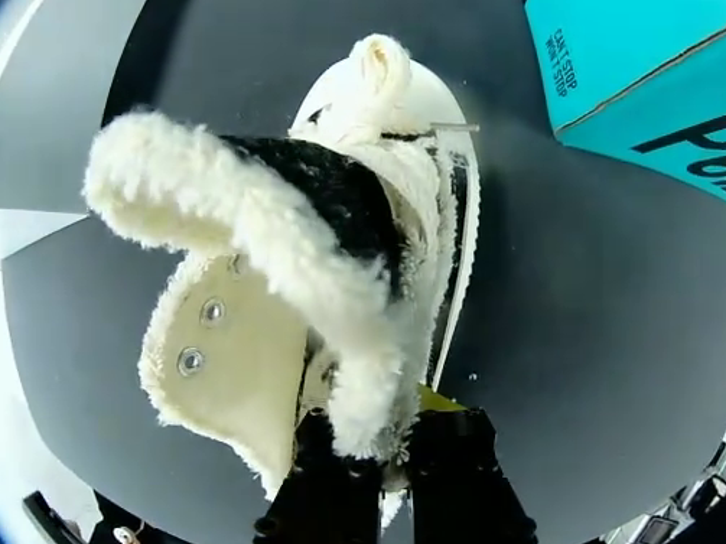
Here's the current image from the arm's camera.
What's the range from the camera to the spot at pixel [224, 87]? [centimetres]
approx. 17 cm
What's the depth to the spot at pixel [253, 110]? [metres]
approx. 0.17 m
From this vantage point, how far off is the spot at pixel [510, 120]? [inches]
approx. 6 in
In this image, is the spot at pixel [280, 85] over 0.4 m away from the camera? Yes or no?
no
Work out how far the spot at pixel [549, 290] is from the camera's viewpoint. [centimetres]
approx. 16 cm
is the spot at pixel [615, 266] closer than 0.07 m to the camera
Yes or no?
no
